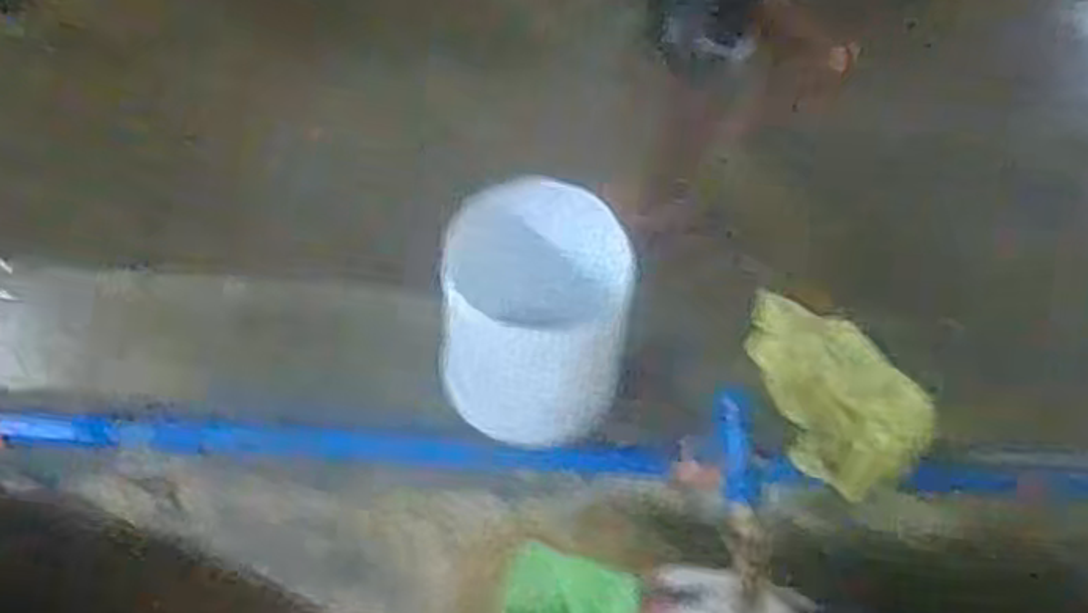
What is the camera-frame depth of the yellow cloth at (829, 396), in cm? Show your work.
Edges: (755, 291), (926, 451)
Real size across the line of sight ≈ 21.2 cm
Size in pixels = √((926 - 755)² + (451 - 291)²) = 234 px
Focal length ≈ 1080 px
Distance = focal length × real size / size in pixels = 1080 × 21.2 / 234 = 97.8 cm
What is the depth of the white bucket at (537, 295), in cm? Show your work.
Edges: (537, 175), (537, 447)
Real size across the line of sight ≈ 22.2 cm
Size in pixels = 447 - 175 = 272 px
Distance = focal length × real size / size in pixels = 1080 × 22.2 / 272 = 88.1 cm
